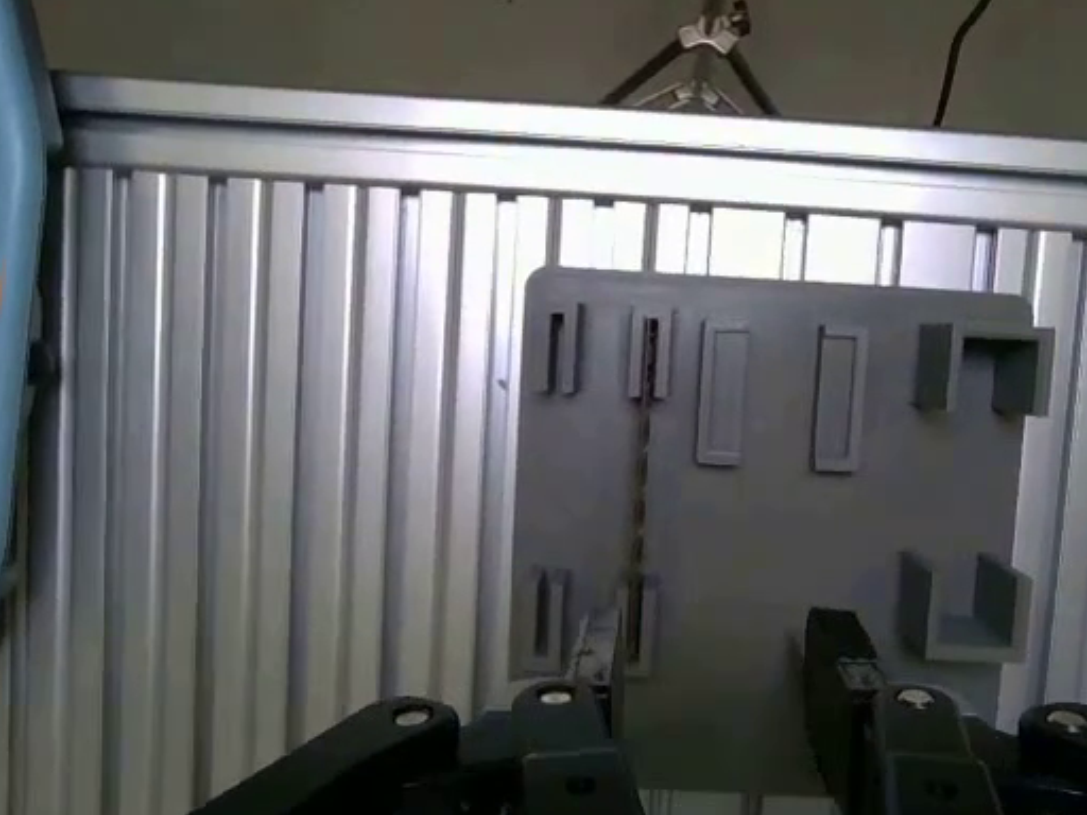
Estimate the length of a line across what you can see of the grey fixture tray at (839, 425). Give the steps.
Actual span ~ 21.5 cm
Edges: (762, 791), (791, 282)
Apparent span = sqrt((791 - 762)**2 + (791 - 282)**2) = 510 px
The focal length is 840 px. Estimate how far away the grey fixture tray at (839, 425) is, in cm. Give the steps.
Distance from the camera = focal length * actual span / apparent span = 840 * 21.5 / 510 = 35.4 cm
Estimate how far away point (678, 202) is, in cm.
34.5
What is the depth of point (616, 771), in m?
0.092
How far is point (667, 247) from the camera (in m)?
0.345
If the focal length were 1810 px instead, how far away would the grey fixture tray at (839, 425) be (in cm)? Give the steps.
Distance from the camera = focal length * actual span / apparent span = 1810 * 21.5 / 510 = 76.3 cm
